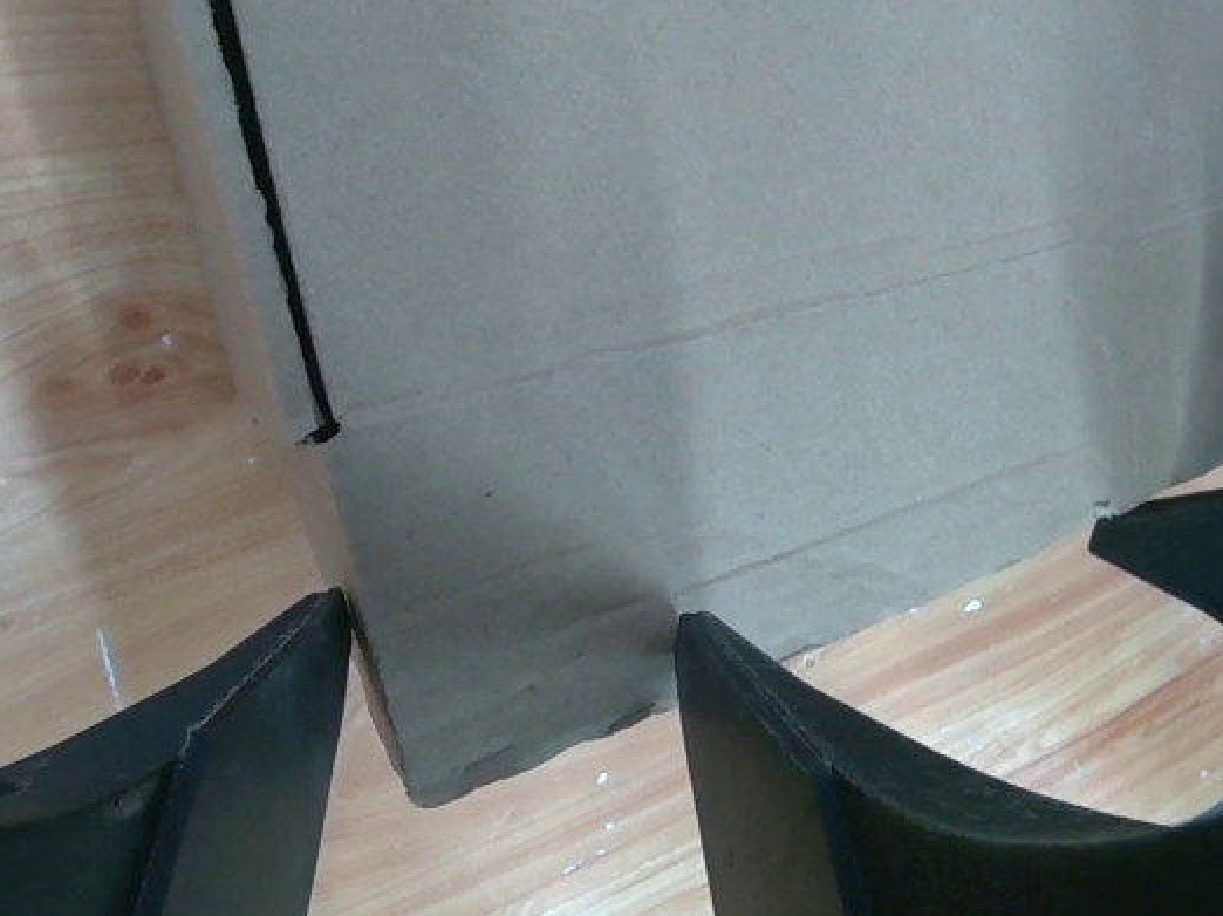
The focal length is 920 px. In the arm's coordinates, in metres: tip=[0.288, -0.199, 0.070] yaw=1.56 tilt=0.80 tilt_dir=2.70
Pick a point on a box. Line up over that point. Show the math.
Box: at (762, 284)
Where the gripper would land: (508, 618)
Offset right in the picture ≈ 0.041 m
Offset up in the picture ≈ 0.054 m
Picture right, in the arm's axes = (cos(yaw), sin(yaw)) = (cos(1.56), sin(1.56)) = (0.011, 1.000)
Picture up, in the arm's axes = (-sin(yaw), cos(yaw)) = (-1.000, 0.011)
Move = offset right * picture right + offset up * picture up = 0.041 * (0.011, 1.000) + 0.054 * (-1.000, 0.011) = (-0.054, 0.042) m
Target = tip + move = (0.288, -0.199) + (-0.054, 0.042) = (0.234, -0.157) m
Distance to move = sqrt((-0.054)^2 + 0.042^2) = 0.068 m
Already lined up (within 0.02 m)? 0.068 >= 0.02, so no
